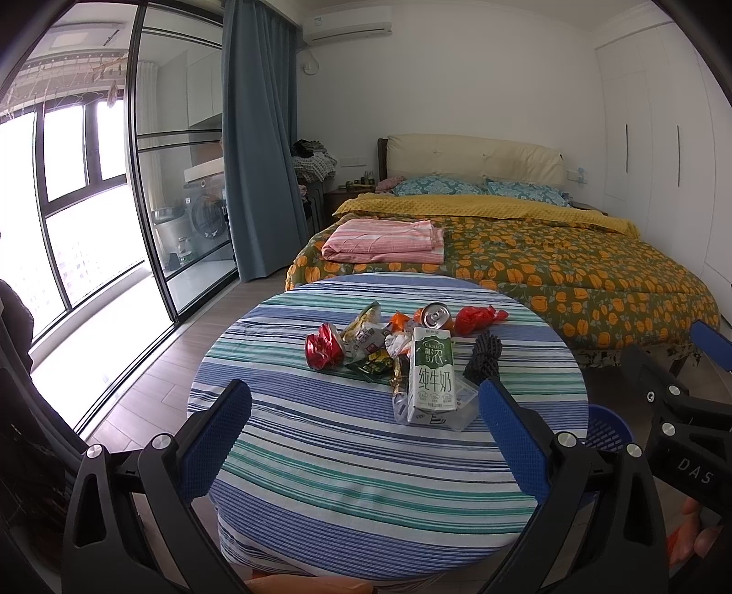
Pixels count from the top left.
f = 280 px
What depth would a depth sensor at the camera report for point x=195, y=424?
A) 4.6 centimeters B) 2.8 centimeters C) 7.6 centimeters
C

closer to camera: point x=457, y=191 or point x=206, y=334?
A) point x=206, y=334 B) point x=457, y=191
A

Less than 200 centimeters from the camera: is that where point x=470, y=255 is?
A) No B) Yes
B

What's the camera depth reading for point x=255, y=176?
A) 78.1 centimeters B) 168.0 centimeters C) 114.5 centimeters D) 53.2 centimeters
B

